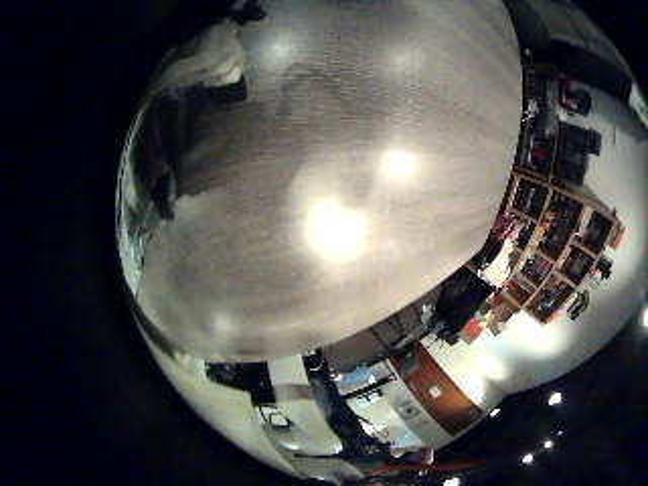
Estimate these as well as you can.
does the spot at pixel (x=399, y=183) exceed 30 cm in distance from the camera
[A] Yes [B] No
B
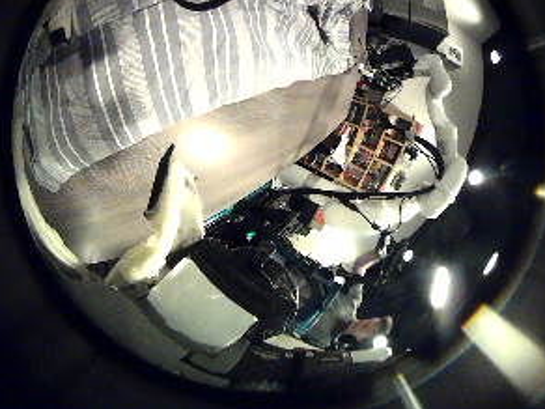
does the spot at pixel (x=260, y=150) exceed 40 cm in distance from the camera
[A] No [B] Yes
A
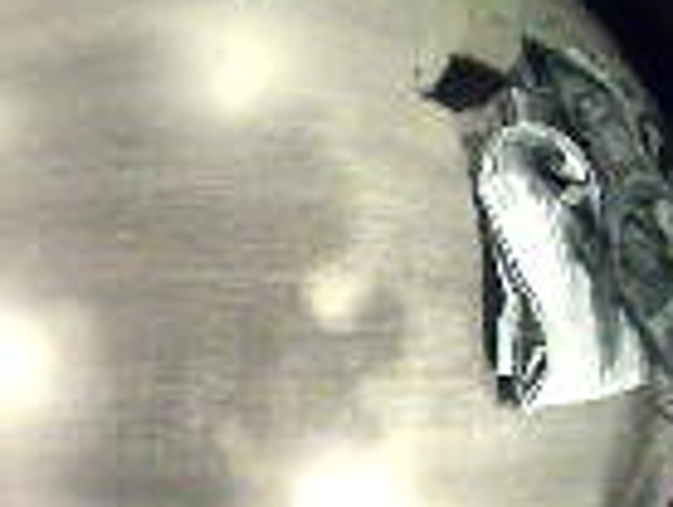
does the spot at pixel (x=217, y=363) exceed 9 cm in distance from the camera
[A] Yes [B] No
A
